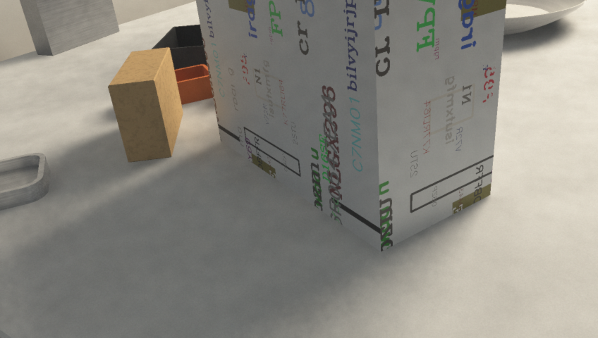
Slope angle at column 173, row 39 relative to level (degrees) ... 89°
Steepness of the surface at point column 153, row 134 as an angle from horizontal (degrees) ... 90°
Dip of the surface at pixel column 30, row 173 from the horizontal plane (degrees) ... 0°
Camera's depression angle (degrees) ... 28°
